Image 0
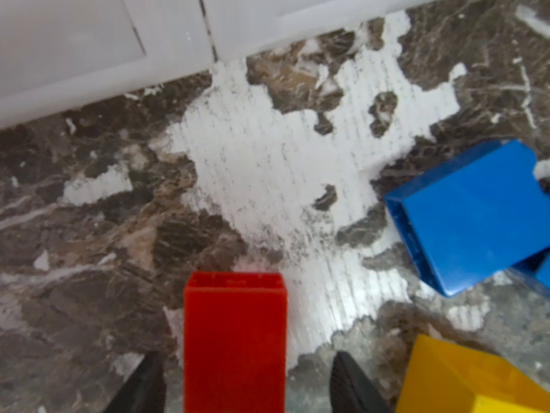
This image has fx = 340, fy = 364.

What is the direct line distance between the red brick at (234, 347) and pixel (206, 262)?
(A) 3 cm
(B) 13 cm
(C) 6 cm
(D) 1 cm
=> (A) 3 cm
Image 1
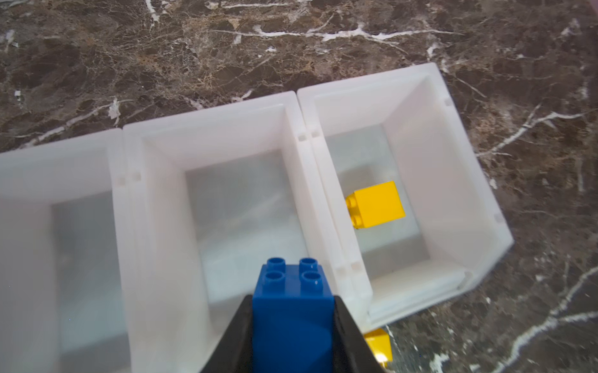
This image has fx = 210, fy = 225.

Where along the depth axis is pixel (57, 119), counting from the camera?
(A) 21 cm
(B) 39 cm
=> (A) 21 cm
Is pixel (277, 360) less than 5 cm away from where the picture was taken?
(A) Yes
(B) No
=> (B) No
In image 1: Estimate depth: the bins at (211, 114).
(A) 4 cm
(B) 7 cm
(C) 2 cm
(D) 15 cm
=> (D) 15 cm
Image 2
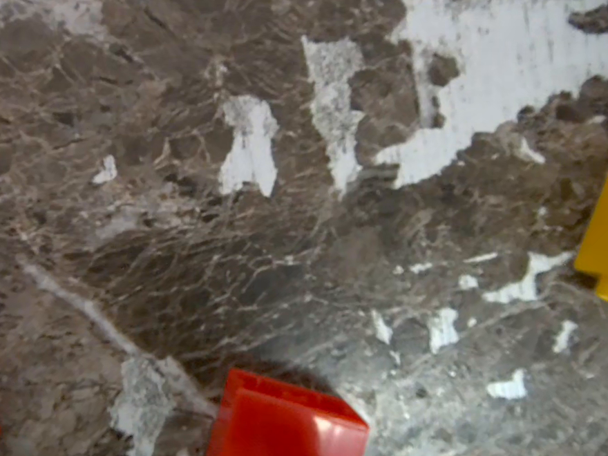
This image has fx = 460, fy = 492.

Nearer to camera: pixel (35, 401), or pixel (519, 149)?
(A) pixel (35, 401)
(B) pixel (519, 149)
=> (A) pixel (35, 401)
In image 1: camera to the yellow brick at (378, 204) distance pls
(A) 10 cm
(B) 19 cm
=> (B) 19 cm
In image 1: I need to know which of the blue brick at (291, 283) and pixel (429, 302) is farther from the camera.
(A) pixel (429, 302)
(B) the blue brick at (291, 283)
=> (A) pixel (429, 302)
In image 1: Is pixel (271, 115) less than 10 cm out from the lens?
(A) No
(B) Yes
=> (A) No
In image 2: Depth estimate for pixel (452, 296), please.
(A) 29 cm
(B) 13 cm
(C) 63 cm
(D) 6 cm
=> (B) 13 cm
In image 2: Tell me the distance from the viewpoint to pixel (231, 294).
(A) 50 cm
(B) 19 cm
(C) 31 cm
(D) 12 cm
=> (D) 12 cm
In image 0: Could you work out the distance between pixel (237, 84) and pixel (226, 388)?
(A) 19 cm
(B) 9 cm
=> (B) 9 cm
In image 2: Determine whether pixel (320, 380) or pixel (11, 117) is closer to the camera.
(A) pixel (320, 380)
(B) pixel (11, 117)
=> (B) pixel (11, 117)
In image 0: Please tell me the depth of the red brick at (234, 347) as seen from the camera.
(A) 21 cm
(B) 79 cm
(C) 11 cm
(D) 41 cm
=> (C) 11 cm
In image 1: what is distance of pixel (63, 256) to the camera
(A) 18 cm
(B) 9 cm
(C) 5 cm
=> (A) 18 cm
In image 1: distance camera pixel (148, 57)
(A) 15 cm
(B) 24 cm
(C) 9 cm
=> (B) 24 cm
